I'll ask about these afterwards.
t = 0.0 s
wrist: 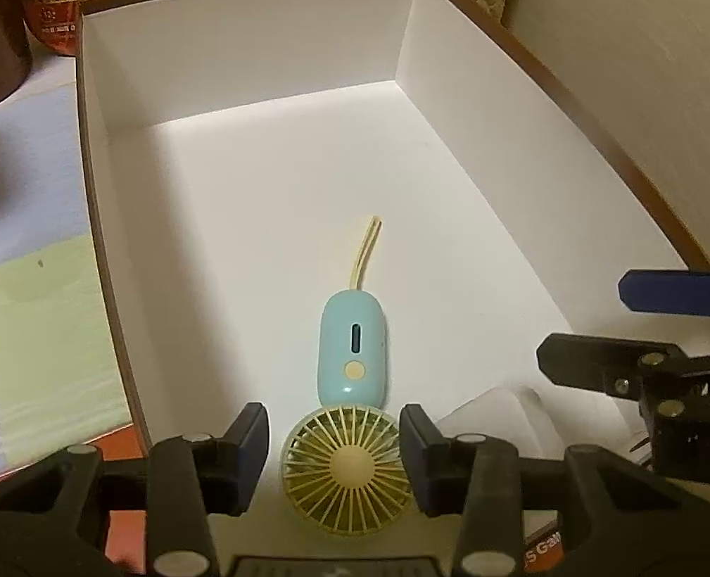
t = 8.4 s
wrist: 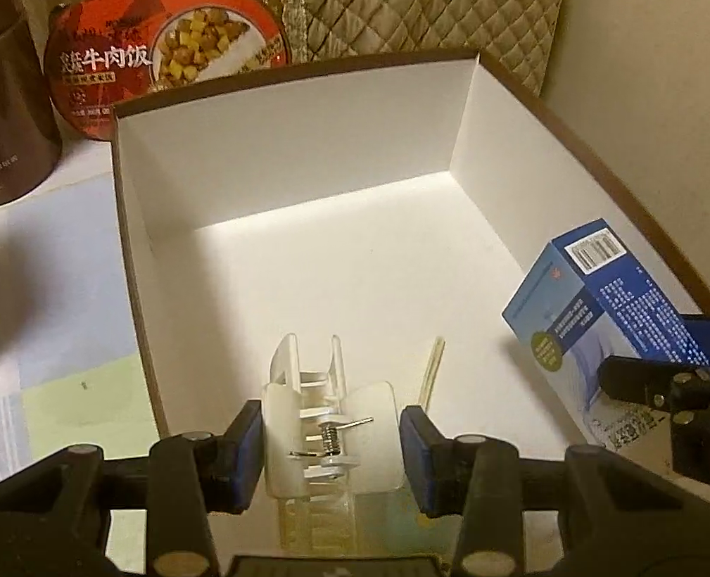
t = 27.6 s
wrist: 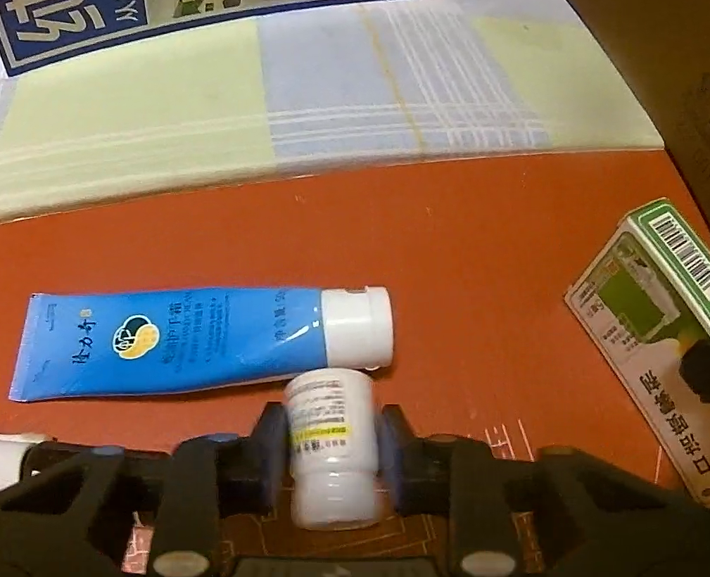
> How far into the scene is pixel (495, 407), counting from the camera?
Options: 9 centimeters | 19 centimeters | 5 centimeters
19 centimeters
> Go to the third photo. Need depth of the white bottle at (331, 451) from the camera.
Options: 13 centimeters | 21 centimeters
13 centimeters
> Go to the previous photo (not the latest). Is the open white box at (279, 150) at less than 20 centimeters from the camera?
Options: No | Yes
No
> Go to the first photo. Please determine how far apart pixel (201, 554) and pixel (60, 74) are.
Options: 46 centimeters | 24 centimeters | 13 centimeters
46 centimeters
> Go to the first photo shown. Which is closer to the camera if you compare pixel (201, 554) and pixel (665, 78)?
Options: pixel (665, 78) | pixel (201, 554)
pixel (201, 554)
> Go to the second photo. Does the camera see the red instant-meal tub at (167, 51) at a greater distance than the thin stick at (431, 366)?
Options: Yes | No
Yes
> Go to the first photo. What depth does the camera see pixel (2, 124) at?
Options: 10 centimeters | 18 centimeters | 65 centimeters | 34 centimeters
34 centimeters
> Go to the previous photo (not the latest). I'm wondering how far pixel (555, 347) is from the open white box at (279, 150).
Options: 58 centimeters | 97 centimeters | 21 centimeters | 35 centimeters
21 centimeters
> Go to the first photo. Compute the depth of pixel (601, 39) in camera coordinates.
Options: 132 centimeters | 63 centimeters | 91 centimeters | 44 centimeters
63 centimeters
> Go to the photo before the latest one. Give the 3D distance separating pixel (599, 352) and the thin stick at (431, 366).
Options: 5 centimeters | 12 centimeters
12 centimeters
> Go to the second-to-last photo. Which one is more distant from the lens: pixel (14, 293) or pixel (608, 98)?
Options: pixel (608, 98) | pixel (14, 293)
pixel (608, 98)
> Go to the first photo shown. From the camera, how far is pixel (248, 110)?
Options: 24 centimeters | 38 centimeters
38 centimeters
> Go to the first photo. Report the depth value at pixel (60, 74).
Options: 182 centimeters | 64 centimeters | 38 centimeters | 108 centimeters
38 centimeters
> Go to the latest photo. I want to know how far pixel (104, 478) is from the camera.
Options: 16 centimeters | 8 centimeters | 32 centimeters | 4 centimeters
8 centimeters
